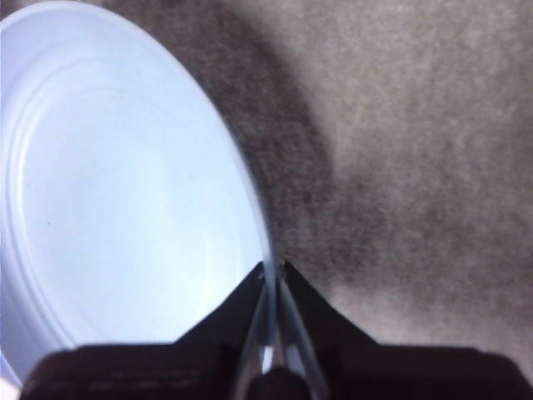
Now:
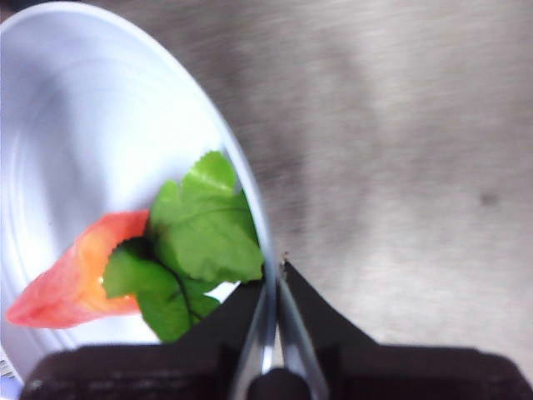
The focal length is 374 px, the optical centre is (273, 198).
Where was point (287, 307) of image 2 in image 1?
on the gripper
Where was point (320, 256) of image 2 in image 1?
[375, 314]
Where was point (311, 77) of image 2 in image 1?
[393, 47]
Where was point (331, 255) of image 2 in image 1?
[391, 317]
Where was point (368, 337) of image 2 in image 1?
on the gripper
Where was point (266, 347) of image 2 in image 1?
moved
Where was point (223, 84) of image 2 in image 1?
[257, 49]
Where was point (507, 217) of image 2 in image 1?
out of view
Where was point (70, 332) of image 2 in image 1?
hidden
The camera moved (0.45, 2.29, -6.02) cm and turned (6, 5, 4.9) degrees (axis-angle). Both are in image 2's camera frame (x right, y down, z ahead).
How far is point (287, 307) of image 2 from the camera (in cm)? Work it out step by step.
Match in image 1: it moves with the camera, so can't triangulate
Depth by eye ≈ 10.2 cm
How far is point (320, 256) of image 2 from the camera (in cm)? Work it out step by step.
Match in image 1: (375, 314)
Lens distortion: small
With the camera's turn undone = (375, 314) rotated by (-6, -5, -4.9) degrees = (355, 347)
Parallax in y = 347 - 256 = 91 px
Pixels from centre = 347 - 198 = 149 px
Depth = (focal length * move down - pixels from centre * move ahead) / parallax = (374 * 2.29 - 149 * (-6.02)) / 91 = (856.46 - (-896.98)) / 91 = 1753.44 / 91 = 19.3 cm
